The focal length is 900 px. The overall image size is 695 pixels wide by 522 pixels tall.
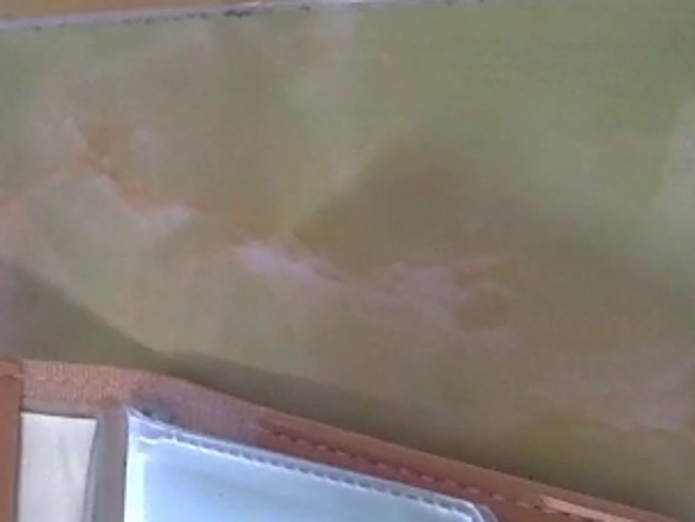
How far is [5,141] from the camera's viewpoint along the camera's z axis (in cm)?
15.3

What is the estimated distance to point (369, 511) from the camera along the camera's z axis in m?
0.114

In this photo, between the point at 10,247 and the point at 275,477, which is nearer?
the point at 275,477

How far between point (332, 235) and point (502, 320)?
0.086 ft

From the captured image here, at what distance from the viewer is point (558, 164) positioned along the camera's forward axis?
109 mm

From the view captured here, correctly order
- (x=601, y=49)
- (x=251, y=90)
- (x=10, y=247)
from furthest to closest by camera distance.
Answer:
(x=10, y=247) → (x=251, y=90) → (x=601, y=49)

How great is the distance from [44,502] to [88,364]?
0.87 inches

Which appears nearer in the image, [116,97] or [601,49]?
[601,49]

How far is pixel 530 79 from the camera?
0.360ft

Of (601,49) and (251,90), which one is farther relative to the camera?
(251,90)

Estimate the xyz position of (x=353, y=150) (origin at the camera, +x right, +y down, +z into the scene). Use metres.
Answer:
(0.001, -0.015, 0.121)

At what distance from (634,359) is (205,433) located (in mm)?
58

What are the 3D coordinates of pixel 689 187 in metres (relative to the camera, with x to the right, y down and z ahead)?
(0.038, -0.008, 0.103)

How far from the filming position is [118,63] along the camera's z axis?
0.140 meters

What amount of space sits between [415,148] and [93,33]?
0.194 feet

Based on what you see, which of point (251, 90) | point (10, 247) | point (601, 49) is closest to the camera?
point (601, 49)

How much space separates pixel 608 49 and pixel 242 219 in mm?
55

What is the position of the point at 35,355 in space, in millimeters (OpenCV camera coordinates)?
(-55, 17, 153)

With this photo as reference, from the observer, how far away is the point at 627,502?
0.355 feet

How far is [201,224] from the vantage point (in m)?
0.134

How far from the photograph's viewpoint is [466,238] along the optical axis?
11.5 cm

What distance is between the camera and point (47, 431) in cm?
13.3
